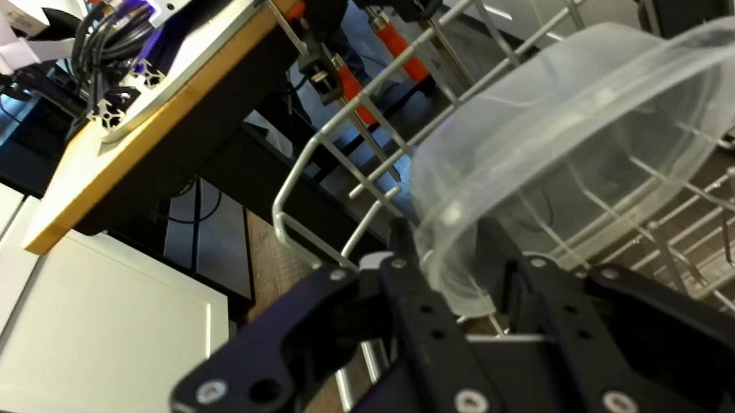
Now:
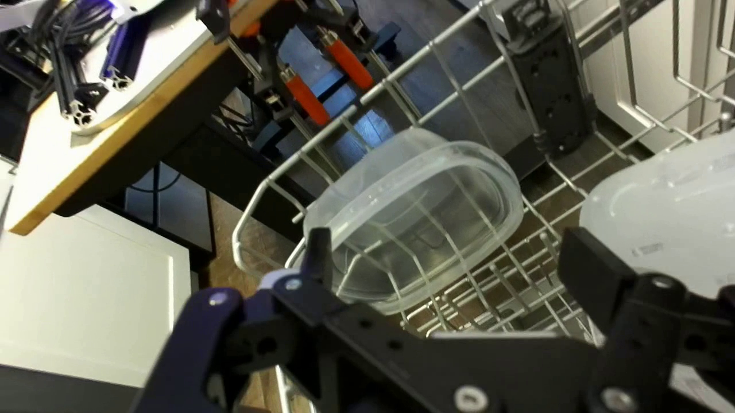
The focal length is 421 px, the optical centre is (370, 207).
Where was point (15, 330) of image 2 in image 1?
[41, 378]
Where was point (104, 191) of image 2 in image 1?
[133, 208]
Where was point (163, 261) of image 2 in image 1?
[201, 308]
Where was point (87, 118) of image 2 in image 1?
[115, 120]
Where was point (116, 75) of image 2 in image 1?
[148, 69]
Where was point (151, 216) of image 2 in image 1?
[190, 258]
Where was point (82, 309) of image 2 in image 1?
[114, 357]
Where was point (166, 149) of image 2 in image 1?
[199, 156]
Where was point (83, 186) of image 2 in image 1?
[108, 195]
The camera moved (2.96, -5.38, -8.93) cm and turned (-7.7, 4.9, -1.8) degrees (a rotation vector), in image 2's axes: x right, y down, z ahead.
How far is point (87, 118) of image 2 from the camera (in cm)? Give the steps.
Same point in image 1: (115, 120)
Lens distortion: small
Without the rotation = (115, 120) rotated by (7.7, -4.9, 1.8) degrees = (55, 42)
Disparity in y = 42 - 118 = -76 px
Pixels from centre = 42 - 207 = -165 px
Depth = (focal length * move down - pixels from centre * move ahead) / disparity = (421 * (-5.38) - (-165) * (-8.93)) / (-76) = (-2264.98 - 1473.45) / (-76) = -3738.43 / (-76) = 49.2 cm
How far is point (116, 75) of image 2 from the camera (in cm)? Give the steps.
Same point in image 1: (148, 69)
Lens distortion: small
Without the rotation = (148, 69) rotated by (7.7, -4.9, 1.8) degrees = (91, -15)
Disparity in y = -15 - 75 = -90 px
Pixels from centre = -15 - 207 = -222 px
Depth = (focal length * move down - pixels from centre * move ahead) / disparity = (421 * (-5.38) - (-222) * (-8.93)) / (-90) = (-2264.98 - 1982.46) / (-90) = -4247.44 / (-90) = 47.2 cm
